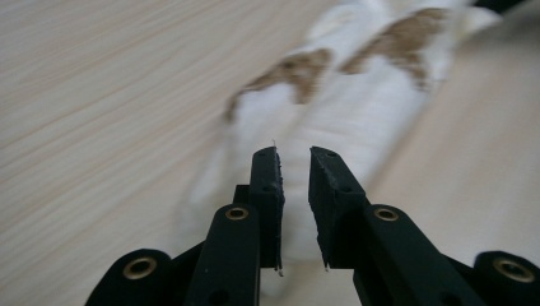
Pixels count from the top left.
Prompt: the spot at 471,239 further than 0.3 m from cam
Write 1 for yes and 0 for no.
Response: 0

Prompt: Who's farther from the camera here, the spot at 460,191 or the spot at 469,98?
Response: the spot at 469,98

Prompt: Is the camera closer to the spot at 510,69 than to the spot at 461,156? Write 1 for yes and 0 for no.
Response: 0

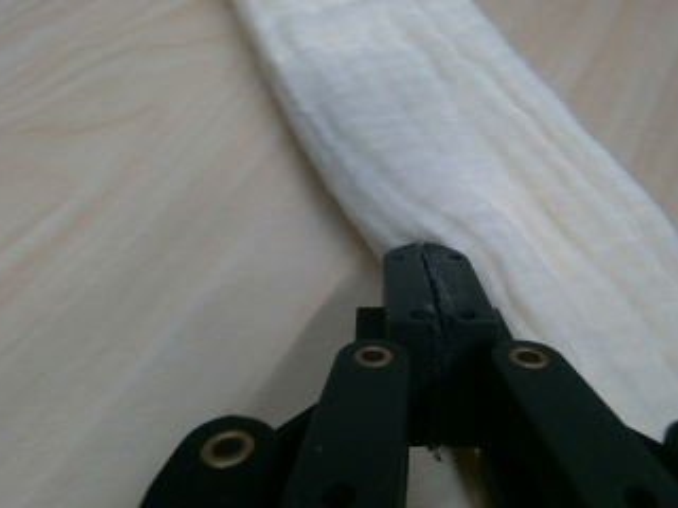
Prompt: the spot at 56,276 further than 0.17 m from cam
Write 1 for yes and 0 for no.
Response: 0

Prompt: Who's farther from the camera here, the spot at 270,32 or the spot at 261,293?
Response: the spot at 270,32

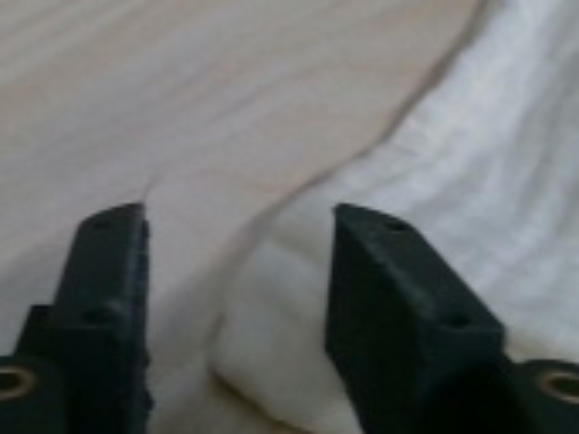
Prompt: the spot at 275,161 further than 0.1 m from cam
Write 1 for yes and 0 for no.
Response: 1

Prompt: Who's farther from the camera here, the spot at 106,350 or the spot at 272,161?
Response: the spot at 272,161

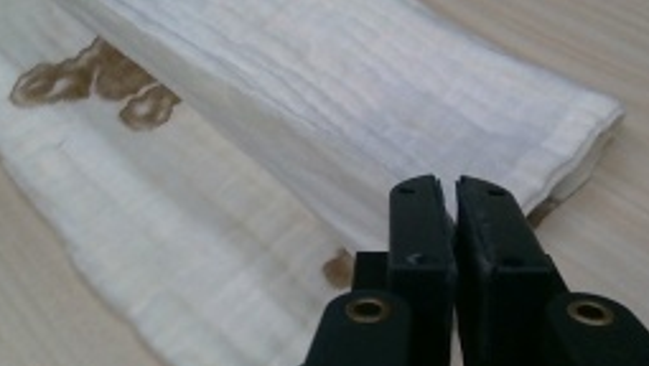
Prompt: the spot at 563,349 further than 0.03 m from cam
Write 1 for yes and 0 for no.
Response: 1

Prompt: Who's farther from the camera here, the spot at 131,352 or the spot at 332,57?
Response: the spot at 332,57

